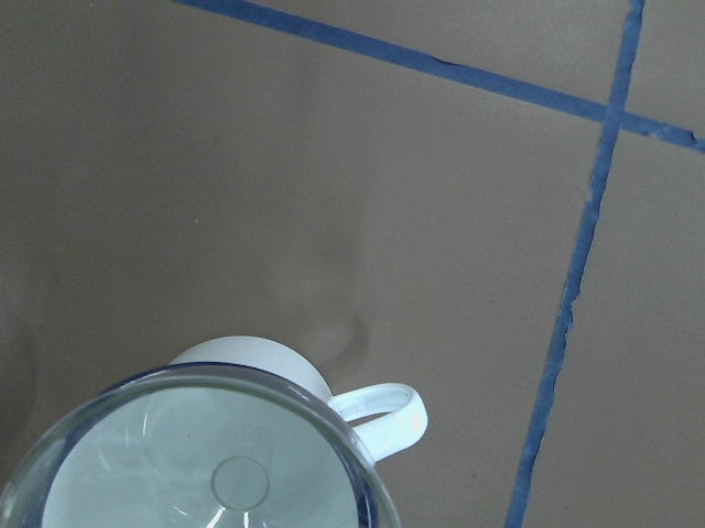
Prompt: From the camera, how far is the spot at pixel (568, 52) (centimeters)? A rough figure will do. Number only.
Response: 27

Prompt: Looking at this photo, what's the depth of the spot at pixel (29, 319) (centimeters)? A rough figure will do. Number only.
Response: 25

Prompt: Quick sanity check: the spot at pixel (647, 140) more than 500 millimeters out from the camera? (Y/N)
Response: N

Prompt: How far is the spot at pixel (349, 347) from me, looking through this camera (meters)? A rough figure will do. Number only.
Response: 0.26

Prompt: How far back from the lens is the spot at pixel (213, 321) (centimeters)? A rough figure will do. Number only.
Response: 25

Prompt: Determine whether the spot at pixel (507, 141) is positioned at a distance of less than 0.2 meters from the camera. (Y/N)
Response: N

